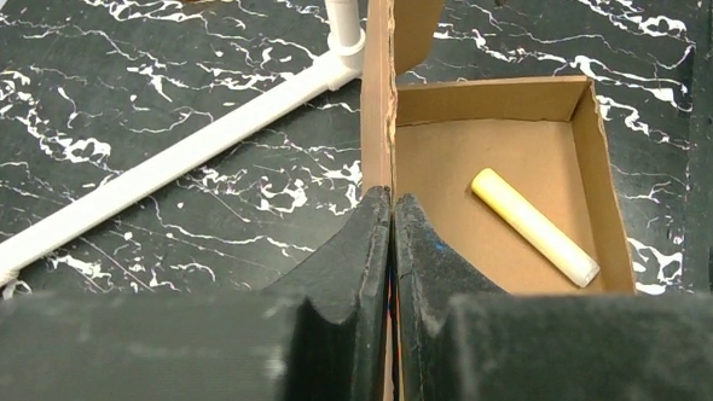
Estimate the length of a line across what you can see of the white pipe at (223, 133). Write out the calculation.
Real size ≈ 32.2 cm
Opposite edges: (0, 264), (344, 63)
Apparent size = √((344 − 0)² + (264 − 63)²) = 398 px
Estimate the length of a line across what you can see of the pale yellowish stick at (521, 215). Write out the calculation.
Real size ≈ 11.8 cm
Opposite edges: (476, 175), (592, 279)
Apparent size = √((592 − 476)² + (279 − 175)²) = 156 px
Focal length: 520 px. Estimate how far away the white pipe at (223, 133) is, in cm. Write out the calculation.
Distance = focal length × real size ÷ apparent size = 520 × 32.2 ÷ 398 = 42.1 cm
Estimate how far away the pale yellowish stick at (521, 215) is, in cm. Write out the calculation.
Distance = focal length × real size ÷ apparent size = 520 × 11.8 ÷ 156 = 39.3 cm
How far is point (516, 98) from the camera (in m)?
0.44
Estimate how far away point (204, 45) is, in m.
0.52
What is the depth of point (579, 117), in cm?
44.0
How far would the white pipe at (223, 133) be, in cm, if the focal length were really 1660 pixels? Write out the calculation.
Distance = focal length × real size ÷ apparent size = 1660 × 32.2 ÷ 398 = 134.3 cm
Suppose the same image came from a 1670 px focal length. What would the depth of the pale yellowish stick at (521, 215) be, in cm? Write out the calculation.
Distance = focal length × real size ÷ apparent size = 1670 × 11.8 ÷ 156 = 126.3 cm
